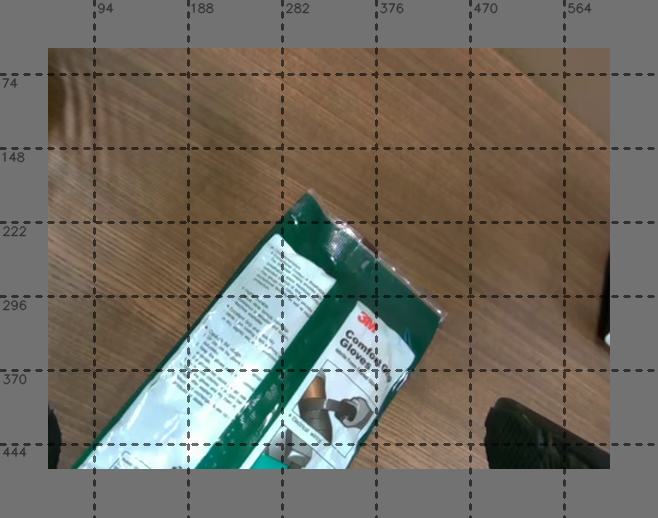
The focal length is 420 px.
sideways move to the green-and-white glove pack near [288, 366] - 0.8 cm to the right
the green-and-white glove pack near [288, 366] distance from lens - 25.2 cm
